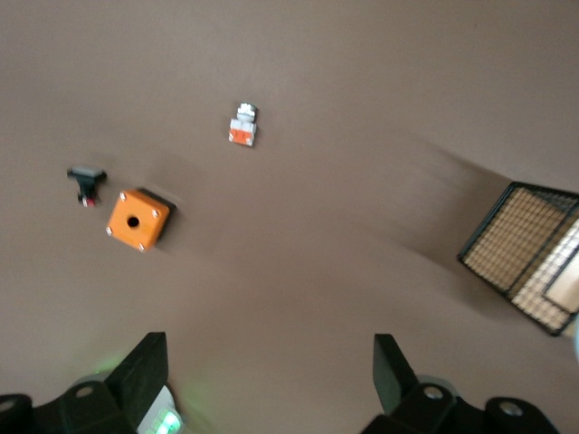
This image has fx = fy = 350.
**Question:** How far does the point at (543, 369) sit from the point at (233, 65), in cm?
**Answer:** About 76.7 cm apart.

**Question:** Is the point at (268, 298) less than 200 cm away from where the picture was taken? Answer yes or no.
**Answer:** Yes.

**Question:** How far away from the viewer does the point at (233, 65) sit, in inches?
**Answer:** Estimated at 22.0 in.

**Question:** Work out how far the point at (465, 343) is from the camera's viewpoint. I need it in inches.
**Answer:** The point at (465, 343) sits about 25.2 in away.

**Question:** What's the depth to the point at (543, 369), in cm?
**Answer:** Close to 64.0 cm.

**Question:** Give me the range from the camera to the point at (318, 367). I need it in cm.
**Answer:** Roughly 67.0 cm.

